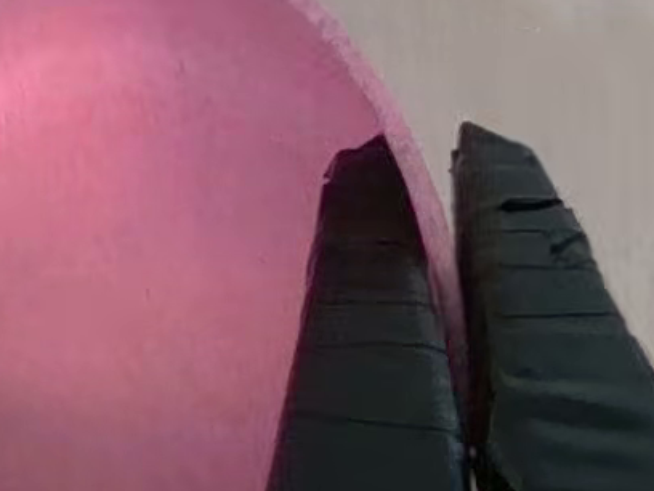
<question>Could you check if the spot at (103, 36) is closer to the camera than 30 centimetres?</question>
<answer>yes</answer>
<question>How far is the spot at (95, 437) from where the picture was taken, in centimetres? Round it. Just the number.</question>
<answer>16</answer>
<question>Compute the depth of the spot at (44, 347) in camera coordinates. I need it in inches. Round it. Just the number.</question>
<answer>6</answer>
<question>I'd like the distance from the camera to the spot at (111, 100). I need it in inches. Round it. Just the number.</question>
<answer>6</answer>
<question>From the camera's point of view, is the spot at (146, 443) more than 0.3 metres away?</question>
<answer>no</answer>
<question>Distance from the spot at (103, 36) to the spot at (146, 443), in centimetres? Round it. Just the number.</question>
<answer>6</answer>
